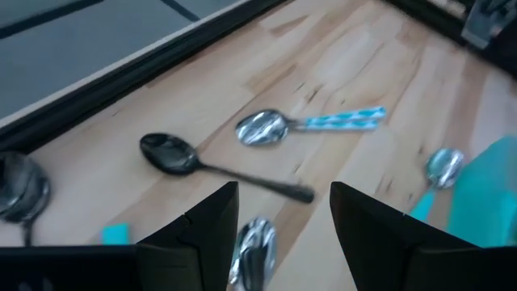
If the black spoon near (x=174, y=153) were slid right in the camera's view with the gripper held still, would the two get closer? yes
If a detector's box slid from the black spoon near (x=174, y=153) onto the silver spoon near (x=254, y=242) by mistake, did it slide left or right? right
